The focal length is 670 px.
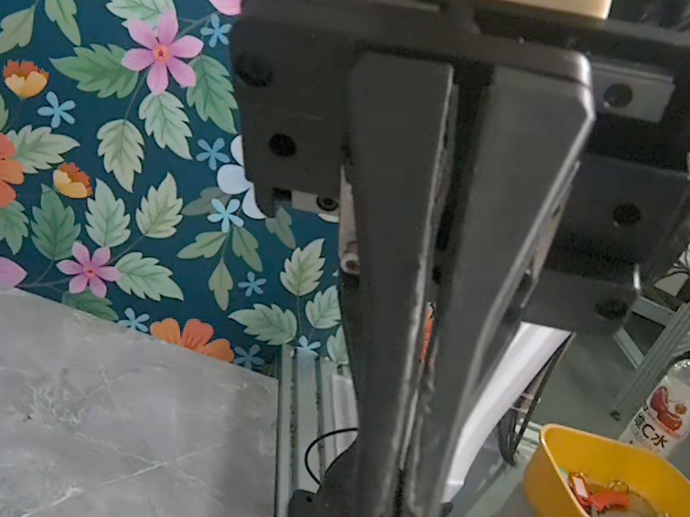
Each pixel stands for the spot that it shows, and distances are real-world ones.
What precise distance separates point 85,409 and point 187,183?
23.4 centimetres

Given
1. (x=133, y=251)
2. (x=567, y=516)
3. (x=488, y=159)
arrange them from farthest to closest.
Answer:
(x=133, y=251)
(x=567, y=516)
(x=488, y=159)

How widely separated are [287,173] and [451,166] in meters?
0.06

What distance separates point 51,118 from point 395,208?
642 millimetres

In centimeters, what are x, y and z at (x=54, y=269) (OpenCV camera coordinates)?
(-30.6, 0.9, 74.7)

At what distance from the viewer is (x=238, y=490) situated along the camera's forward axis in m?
0.59

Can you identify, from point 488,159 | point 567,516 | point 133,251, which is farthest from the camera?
point 133,251

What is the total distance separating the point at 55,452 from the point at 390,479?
0.51m

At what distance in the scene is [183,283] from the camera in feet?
2.51

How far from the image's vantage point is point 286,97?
15.4cm

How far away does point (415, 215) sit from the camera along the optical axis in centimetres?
12.0

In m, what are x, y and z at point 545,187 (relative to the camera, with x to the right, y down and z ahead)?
(0.037, -0.012, 0.120)

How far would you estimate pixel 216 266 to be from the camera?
75.8 cm

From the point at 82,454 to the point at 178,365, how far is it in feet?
0.48

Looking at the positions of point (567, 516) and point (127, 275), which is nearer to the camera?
point (567, 516)

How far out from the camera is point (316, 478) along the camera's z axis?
2.102 ft

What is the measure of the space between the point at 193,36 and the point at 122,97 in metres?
0.09

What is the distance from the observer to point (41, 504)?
0.51 m

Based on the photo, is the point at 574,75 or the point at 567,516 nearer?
the point at 574,75

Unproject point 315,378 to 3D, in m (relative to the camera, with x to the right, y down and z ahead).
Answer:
(-0.030, 0.126, 0.773)

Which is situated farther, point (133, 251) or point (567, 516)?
point (133, 251)

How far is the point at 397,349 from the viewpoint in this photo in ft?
0.38

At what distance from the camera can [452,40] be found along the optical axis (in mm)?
136
